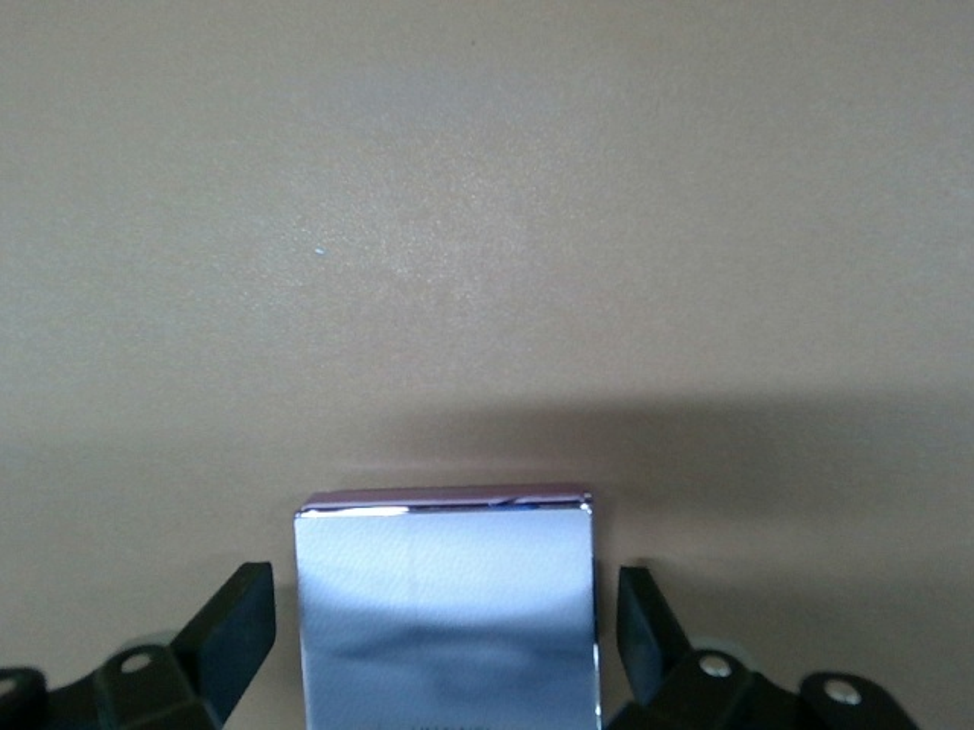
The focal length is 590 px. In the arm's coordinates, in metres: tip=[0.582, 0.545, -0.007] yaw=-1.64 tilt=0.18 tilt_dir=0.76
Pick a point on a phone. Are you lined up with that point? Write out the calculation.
Phone: at (446, 610)
Going straight down, the gripper lands at: (452, 581)
Error right in the image ~ 0.003 m
Error up in the image ~ 0.000 m
Image right, in the arm's axes = (cos(yaw), sin(yaw)) = (cos(-1.64), sin(-1.64)) = (-0.069, -0.998)
Image up, in the arm's axes = (-sin(yaw), cos(yaw)) = (0.998, -0.069)
Move = error right * image right + error up * image up = 0.003 * (-0.069, -0.998) + 0.000 * (0.998, -0.069) = (0.000, -0.003) m
Target = tip + move = (0.582, 0.545) + (0.000, -0.003) = (0.582, 0.542) m
Distance to move = sqrt(0.000**2 + (-0.003)**2) = 0.003 m
Lined up (within 0.02 m)? 0.003 < 0.02, so yes
